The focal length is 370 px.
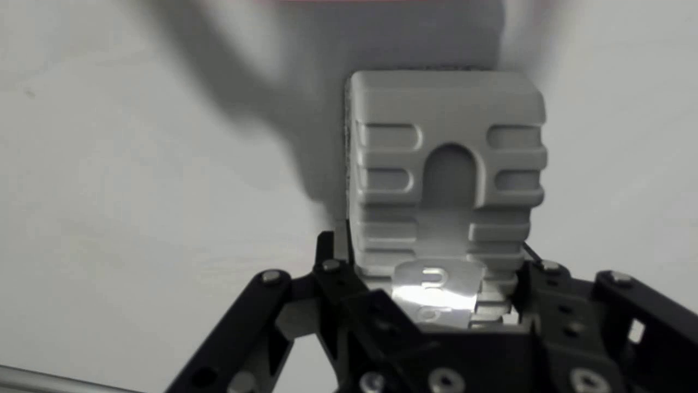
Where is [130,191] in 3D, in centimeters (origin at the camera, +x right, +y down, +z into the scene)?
(-9.3, -0.2, 16.3)

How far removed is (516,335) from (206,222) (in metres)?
0.140

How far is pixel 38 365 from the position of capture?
256mm

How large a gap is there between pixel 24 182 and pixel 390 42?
159 mm

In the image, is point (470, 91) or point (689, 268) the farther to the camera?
point (689, 268)

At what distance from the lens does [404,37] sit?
127 mm

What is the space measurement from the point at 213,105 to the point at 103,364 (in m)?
0.226

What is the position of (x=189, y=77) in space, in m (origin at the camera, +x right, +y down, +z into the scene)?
(-0.054, -0.042, 0.132)

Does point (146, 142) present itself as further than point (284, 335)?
Yes

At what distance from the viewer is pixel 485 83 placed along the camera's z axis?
113mm

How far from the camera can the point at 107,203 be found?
166 millimetres

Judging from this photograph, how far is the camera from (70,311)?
21.7 cm

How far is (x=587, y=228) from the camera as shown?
20.2 centimetres

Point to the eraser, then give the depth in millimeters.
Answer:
(447, 178), 115 millimeters

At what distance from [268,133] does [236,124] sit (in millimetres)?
12

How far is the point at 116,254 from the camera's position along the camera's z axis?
0.188 metres

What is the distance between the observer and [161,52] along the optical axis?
126 millimetres

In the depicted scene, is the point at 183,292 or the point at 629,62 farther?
the point at 183,292
